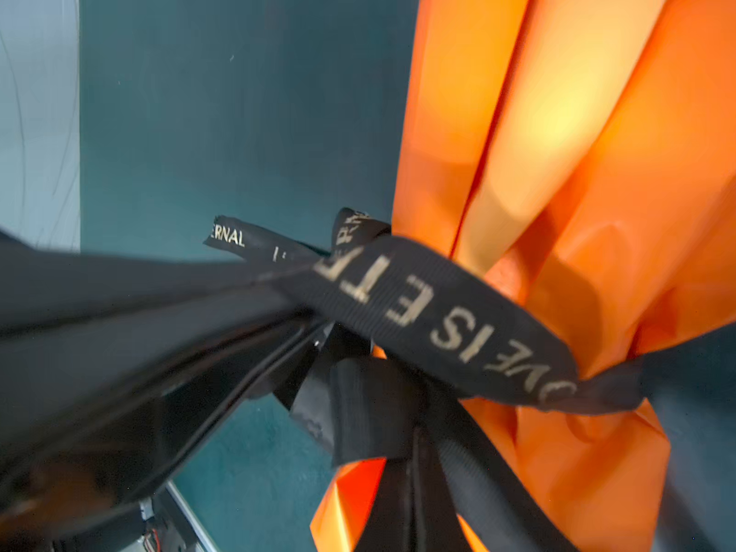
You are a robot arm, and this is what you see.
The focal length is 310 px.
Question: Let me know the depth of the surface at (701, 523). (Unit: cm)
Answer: Roughly 9.4 cm

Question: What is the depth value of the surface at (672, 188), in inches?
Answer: Roughly 2.5 in

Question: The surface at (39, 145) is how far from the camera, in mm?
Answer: Roughly 469 mm

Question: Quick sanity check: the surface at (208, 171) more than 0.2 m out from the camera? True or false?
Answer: True

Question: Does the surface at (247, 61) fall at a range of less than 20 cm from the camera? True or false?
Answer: False

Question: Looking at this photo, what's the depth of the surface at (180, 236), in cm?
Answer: Roughly 32.1 cm

